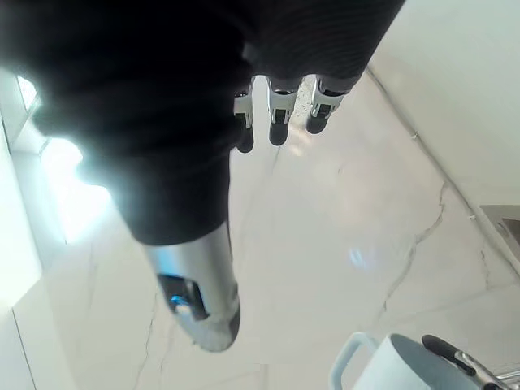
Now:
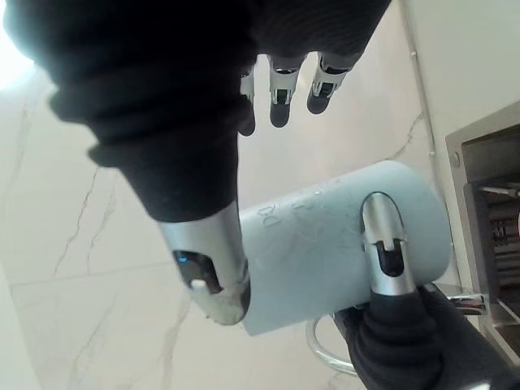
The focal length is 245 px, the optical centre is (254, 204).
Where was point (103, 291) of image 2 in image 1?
out of view
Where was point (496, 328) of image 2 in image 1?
out of view
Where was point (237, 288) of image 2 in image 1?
on the gripper
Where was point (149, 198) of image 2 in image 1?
on the gripper
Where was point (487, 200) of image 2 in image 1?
out of view
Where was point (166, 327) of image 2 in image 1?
out of view
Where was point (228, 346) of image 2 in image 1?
out of view
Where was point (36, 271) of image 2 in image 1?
out of view
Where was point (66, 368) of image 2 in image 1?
out of view
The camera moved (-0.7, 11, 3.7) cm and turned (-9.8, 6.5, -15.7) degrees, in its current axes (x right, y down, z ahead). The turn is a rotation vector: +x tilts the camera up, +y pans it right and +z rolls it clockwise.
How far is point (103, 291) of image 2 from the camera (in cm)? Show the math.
In image 1: out of view, so can't triangulate
Estimated depth ≈ 55.9 cm
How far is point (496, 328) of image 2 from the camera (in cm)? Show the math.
In image 1: out of view, so can't triangulate
Estimated depth ≈ 38.6 cm
